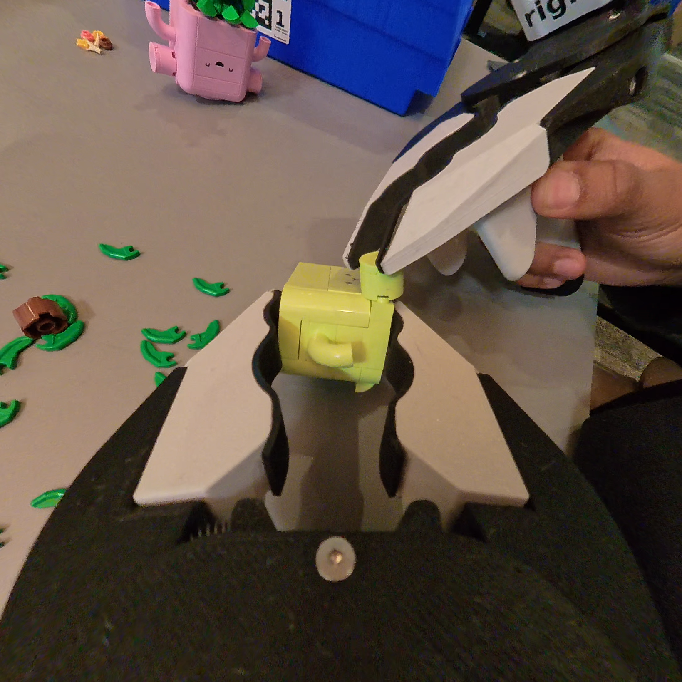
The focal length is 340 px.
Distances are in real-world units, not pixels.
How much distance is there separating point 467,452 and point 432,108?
1.136 ft

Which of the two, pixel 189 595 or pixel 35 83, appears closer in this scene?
pixel 189 595

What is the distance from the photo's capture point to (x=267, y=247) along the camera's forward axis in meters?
0.201

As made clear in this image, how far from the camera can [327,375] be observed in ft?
0.419

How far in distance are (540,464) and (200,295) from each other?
16.6 centimetres

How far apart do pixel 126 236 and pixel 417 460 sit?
0.635 ft

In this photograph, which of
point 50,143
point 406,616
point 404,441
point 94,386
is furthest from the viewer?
point 50,143

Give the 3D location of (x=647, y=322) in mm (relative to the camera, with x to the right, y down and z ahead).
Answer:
(190, -12, 208)

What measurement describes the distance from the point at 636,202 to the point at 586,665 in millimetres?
160

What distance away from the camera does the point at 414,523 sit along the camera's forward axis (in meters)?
0.059

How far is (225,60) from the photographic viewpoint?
0.218m

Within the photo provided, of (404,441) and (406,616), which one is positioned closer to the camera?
(406,616)

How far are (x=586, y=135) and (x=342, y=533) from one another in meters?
0.202

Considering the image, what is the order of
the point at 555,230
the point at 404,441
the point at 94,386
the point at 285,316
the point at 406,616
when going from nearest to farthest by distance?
the point at 406,616 < the point at 404,441 < the point at 285,316 < the point at 94,386 < the point at 555,230

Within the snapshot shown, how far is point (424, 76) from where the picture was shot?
0.257 meters

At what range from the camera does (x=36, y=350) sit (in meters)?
0.149

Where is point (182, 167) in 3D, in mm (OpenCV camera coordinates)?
(-103, -112, 212)

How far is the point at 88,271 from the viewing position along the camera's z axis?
169 millimetres

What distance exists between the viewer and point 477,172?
0.104 meters

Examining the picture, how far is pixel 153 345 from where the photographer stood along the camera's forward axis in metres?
0.162

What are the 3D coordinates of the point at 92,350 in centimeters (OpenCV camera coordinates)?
(-11.5, 0.4, 15.4)

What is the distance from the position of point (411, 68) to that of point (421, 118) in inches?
1.89
